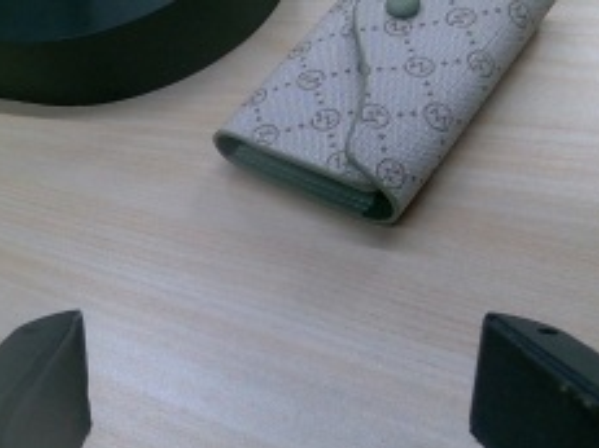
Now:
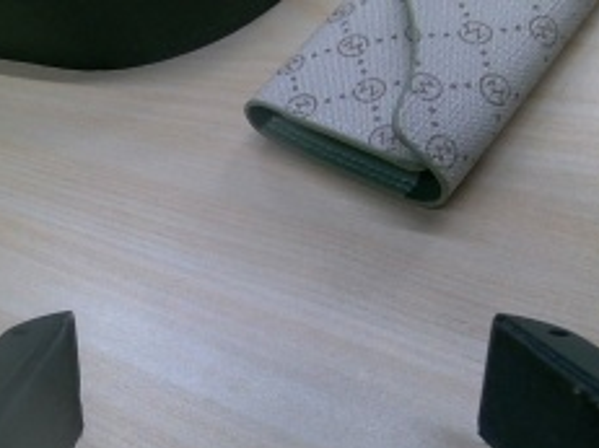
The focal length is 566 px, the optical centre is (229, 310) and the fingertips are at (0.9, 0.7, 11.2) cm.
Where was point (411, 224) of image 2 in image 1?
[367, 240]
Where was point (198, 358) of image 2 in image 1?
[173, 371]
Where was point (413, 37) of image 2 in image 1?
[364, 71]
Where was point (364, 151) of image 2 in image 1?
[322, 175]
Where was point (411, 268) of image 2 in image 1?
[368, 281]
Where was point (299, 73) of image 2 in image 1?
[262, 105]
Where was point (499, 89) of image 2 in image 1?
[442, 116]
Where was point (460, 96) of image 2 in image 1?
[406, 124]
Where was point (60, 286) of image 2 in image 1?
[43, 308]
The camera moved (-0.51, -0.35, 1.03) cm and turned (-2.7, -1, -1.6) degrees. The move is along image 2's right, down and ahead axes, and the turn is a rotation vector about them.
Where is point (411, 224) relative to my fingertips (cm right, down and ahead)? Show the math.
In image 1: (367, 240)
Lens distortion: small
With the camera's turn undone = (367, 240) rotated by (2.7, 1, 1.6) degrees = (381, 216)
Disparity in x = 381 − 411 = -30 px
Pixels from centre = 381 − 229 = 152 px
Depth = (focal length × move right − pixels from centre × move ahead) ÷ disparity = (566 × (-0.51) − 152 × 1.03) ÷ (-30) = (-288.66 − 156.56) ÷ (-30) = -445.22 ÷ (-30) = 14.8 cm
Right of the camera = (x − centre x) × depth ÷ focal length = (411 − 229) × 14.8 ÷ 566 = 4.8 cm
Down from the camera = (y − centre y) × depth ÷ focal length = (224 − 310) × 14.8 ÷ 566 = -2.2 cm
From the fingertips = (right, down, depth) − fingertips = (4.8, -2.2, 14.8) − (0.9, 0.7, 11.2) = (3.9, -2.9, 3.6) cm
Between the fingers? no
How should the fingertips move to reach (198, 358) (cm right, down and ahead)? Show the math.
In image 1: (173, 371)
Lens distortion: small
With the camera's turn undone = (173, 371) rotated by (2.7, 1, 1.6) degrees = (182, 343)
Disparity in x = 182 − 198 = -16 px
Pixels from centre = 182 − 229 = -47 px
Depth = (focal length × move right − pixels from centre × move ahead) ÷ disparity = (566 × (-0.51) − (-47) × 1.03) ÷ (-16) = (-288.66 − (-48.41)) ÷ (-16) = -240.25 ÷ (-16) = 15.0 cm
Right of the camera = (x − centre x) × depth ÷ focal length = (198 − 229) × 15.0 ÷ 566 = -0.8 cm
Down from the camera = (y − centre y) × depth ÷ focal length = (358 − 310) × 15.0 ÷ 566 = 1.3 cm
From the fingertips = (right, down, depth) − fingertips = (-0.8, 1.3, 15.0) − (0.9, 0.7, 11.2) = (-1.7, 0.6, 3.8) cm
Between the fingers? no
